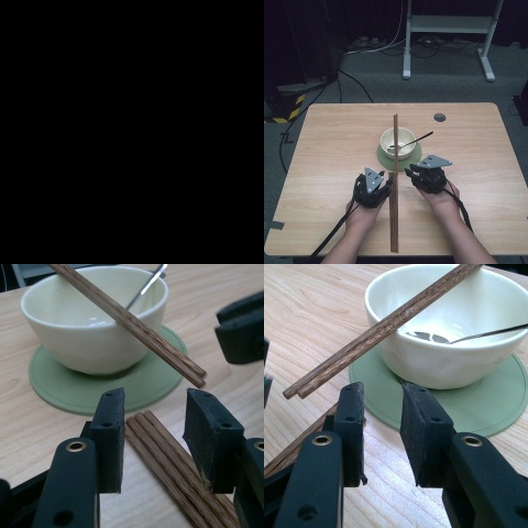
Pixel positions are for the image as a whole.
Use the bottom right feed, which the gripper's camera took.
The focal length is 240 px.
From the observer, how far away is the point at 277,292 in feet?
1.033

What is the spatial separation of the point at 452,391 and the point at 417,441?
5.27 inches

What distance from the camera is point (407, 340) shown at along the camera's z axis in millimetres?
146

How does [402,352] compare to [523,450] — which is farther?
[523,450]

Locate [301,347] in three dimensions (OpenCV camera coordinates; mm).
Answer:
(-99, -52, 241)

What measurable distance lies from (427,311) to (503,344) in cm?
11.3

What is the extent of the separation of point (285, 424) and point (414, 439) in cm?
13.3

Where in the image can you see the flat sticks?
(296,448)

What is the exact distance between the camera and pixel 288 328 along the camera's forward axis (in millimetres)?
261

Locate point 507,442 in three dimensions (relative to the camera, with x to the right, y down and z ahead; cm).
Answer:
(8.0, 3.4, 18.5)

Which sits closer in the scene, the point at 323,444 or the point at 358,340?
the point at 323,444

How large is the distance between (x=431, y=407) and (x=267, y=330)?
0.816 feet

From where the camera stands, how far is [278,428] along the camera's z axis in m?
0.176

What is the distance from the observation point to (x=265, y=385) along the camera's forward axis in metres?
0.102

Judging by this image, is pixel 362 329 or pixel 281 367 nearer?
pixel 281 367

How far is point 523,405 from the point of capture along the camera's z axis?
0.204 meters

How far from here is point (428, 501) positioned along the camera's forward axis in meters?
0.152

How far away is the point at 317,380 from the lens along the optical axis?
112 millimetres
